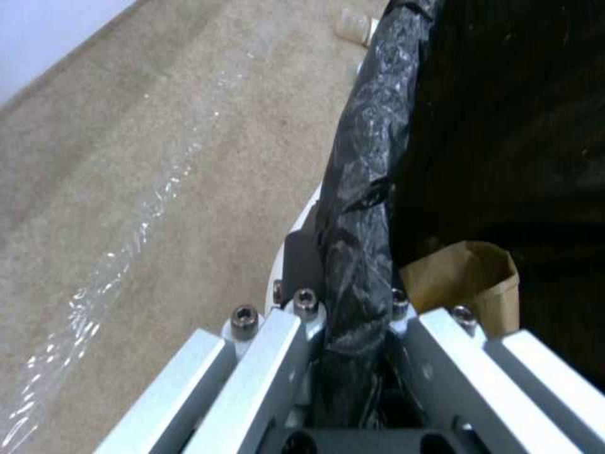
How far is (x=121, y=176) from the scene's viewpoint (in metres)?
0.49

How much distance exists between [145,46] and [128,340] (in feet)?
1.49

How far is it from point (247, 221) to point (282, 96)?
0.829 feet

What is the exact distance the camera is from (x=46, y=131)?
1.622ft

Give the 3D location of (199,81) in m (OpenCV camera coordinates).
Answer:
(-0.208, -0.219, 0.619)

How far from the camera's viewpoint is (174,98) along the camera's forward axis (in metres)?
0.59

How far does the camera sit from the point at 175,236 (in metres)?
0.48

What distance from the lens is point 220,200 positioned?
1.713ft

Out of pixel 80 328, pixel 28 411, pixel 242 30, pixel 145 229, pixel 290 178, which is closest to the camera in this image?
pixel 28 411

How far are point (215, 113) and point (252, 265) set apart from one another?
0.829 ft

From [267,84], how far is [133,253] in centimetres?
37.7

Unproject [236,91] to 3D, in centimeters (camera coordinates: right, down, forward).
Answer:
(-13.7, -20.9, 63.4)

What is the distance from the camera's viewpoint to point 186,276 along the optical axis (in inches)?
17.97

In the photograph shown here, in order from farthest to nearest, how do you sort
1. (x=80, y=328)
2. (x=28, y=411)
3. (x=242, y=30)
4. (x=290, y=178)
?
(x=242, y=30) → (x=290, y=178) → (x=80, y=328) → (x=28, y=411)

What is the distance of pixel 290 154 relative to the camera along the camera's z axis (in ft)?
1.97

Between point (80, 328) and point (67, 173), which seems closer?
point (80, 328)

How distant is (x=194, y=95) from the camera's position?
60.2 centimetres

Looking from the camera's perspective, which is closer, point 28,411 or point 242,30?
point 28,411

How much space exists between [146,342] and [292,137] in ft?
1.24

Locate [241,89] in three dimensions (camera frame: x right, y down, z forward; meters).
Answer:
(-0.128, -0.213, 0.639)

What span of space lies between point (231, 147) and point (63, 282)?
0.986ft

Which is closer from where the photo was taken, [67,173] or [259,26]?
[67,173]

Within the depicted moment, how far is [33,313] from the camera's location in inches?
15.33
